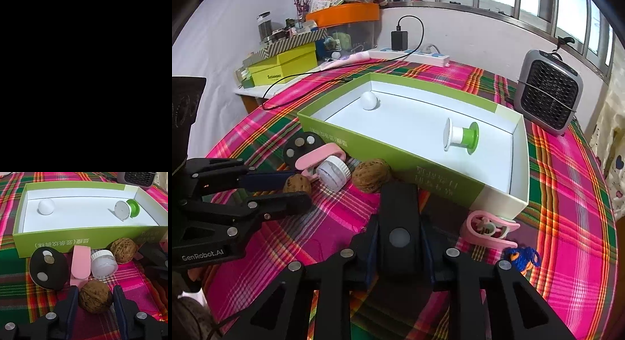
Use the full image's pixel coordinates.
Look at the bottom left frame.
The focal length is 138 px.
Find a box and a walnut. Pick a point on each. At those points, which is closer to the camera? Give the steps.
Box: pixel (95, 238), depth ≈ 15.4 cm
Walnut: pixel (95, 299), depth ≈ 10.7 cm
Comparison: 10.7 < 15.4
Closer: walnut
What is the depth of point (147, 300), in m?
0.137
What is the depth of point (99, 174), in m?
0.403
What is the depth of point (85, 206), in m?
0.235
